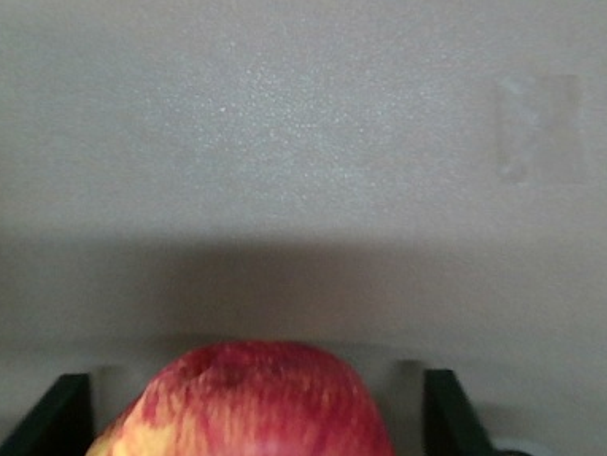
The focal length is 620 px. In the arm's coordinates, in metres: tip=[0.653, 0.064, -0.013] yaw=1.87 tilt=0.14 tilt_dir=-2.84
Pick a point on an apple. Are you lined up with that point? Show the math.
Apple: at (253, 436)
Where the gripper would land: (260, 390)
Gap right in the image ≈ 0.003 m
Gap up in the image ≈ 0.009 m (measured parallel to the ground, though from here the point appears below the landing spot)
Image right, in the arm's axes = (cos(yaw), sin(yaw)) = (cos(1.87), sin(1.87)) = (-0.295, 0.956)
Image up, in the arm's axes = (-sin(yaw), cos(yaw)) = (-0.956, -0.295)
Move = gap right × image right + gap up × image up = 0.003 × (-0.295, 0.956) + 0.009 × (-0.956, -0.295) = (-0.009, 0.000) m
New position = tip + move = (0.653, 0.064) + (-0.009, 0.000) = (0.644, 0.064) m
Distance to move = √((-0.009)² + 0.000²) = 0.009 m
Lined up (within 0.02 m)? 0.009 < 0.02, so yes
